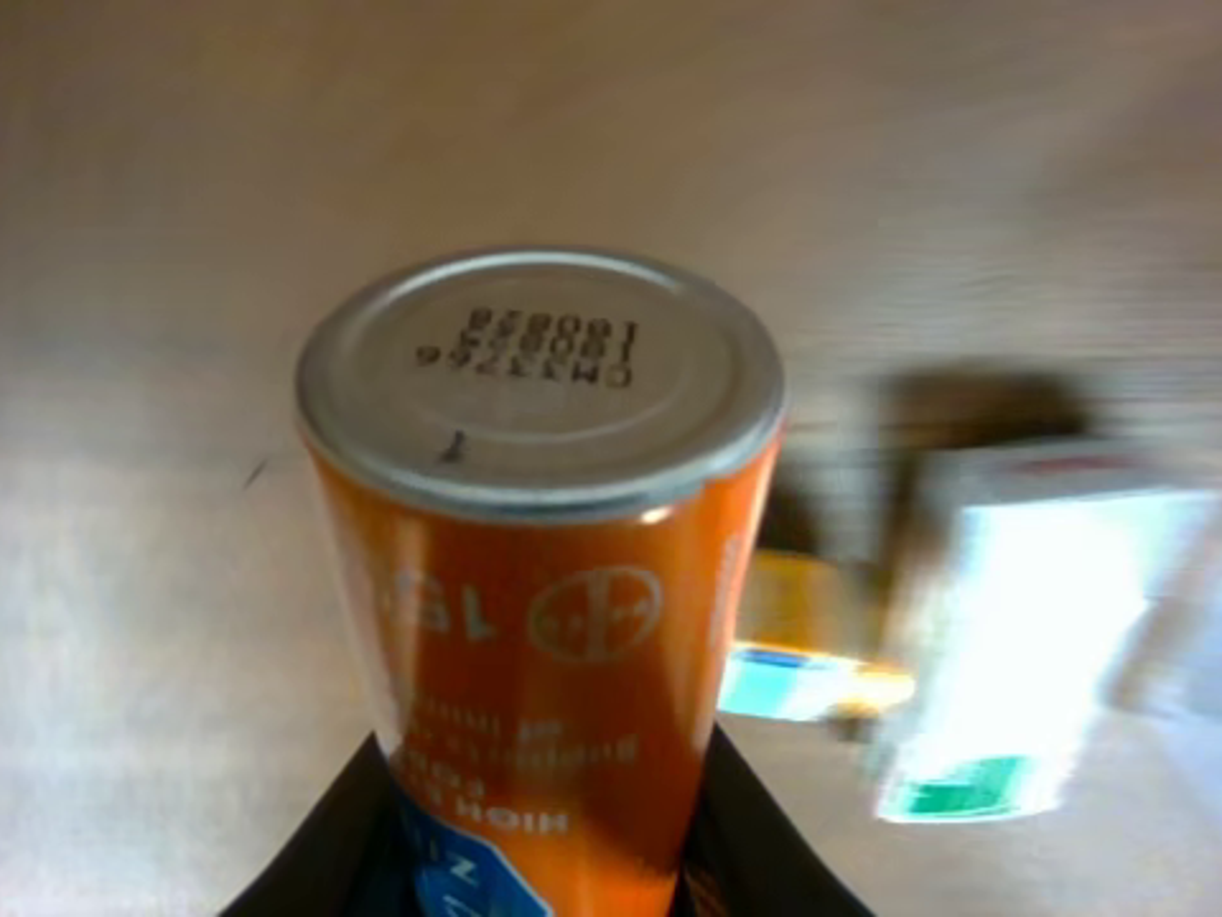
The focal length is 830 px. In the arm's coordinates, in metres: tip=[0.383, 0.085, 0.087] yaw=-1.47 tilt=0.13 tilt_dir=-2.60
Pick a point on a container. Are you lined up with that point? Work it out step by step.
Container: at (543, 383)
Spot straight below the gripper: (527, 360)
Offset right in the image ~ -0.001 m
Offset up in the image ~ 0.051 m (as if seen from straight overhead; perspective puts the point's pixel below the landing spot)
Image right, in the arm's axes = (cos(yaw), sin(yaw)) = (cos(-1.47), sin(-1.47)) = (0.101, -0.995)
Image up, in the arm's axes = (-sin(yaw), cos(yaw)) = (0.995, 0.101)
Move = offset right * image right + offset up * image up = -0.001 * (0.101, -0.995) + 0.051 * (0.995, 0.101) = (0.051, 0.006) m
New position = tip + move = (0.383, 0.085) + (0.051, 0.006) = (0.434, 0.091) m
Distance to move = sqrt(0.051**2 + 0.006**2) = 0.051 m
Lined up (within 0.02 m)? 0.051 >= 0.02, so no
